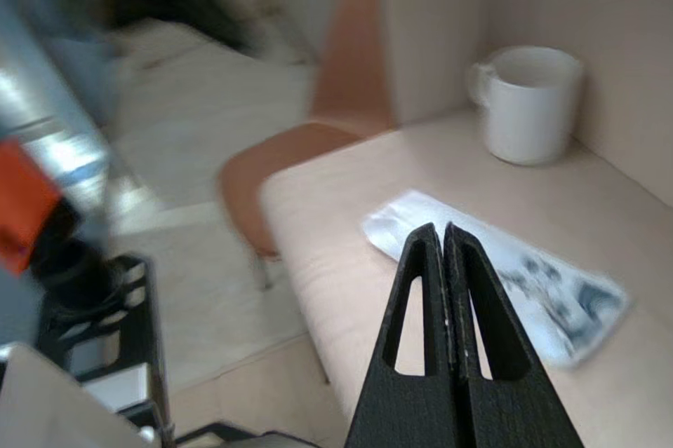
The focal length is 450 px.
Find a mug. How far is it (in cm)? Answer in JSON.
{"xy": [529, 118], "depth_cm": 46.1}
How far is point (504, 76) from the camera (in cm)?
49.7
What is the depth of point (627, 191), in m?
0.47
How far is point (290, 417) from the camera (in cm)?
113.4
